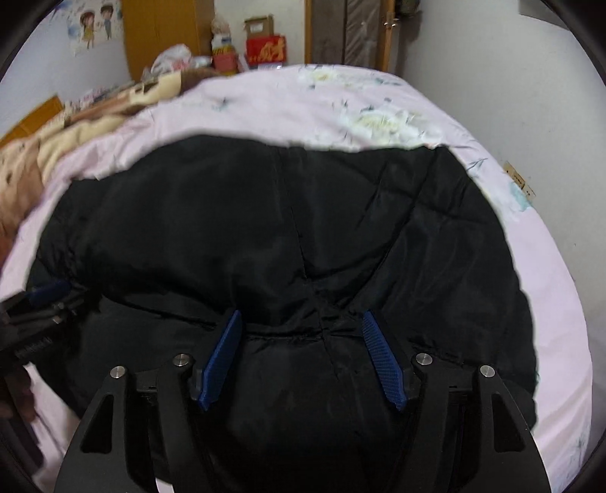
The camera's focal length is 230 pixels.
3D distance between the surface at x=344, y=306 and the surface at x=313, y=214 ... 0.049 meters
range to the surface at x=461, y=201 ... 0.129 meters
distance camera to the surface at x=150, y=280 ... 0.108 meters
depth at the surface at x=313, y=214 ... 0.118 meters
